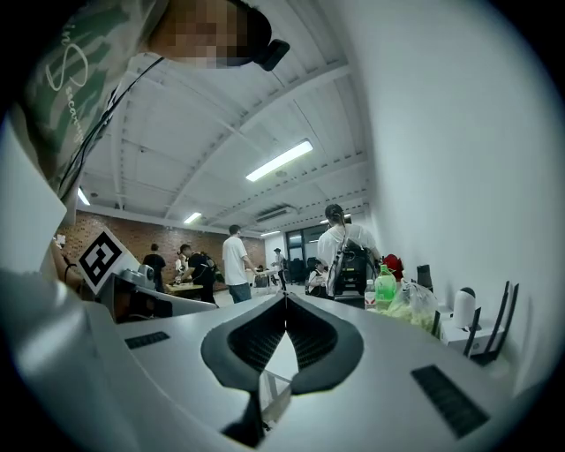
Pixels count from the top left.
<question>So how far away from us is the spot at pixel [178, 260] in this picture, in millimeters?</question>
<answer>3736 millimeters</answer>
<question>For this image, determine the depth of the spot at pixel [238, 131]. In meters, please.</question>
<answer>1.460 meters</answer>
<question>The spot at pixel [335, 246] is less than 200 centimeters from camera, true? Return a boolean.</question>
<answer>true</answer>
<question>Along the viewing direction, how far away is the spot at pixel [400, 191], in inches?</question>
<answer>40.8 inches</answer>
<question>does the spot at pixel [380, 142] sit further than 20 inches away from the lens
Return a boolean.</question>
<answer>true</answer>
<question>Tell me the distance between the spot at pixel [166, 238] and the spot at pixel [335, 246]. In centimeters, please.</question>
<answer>510.0 centimeters</answer>
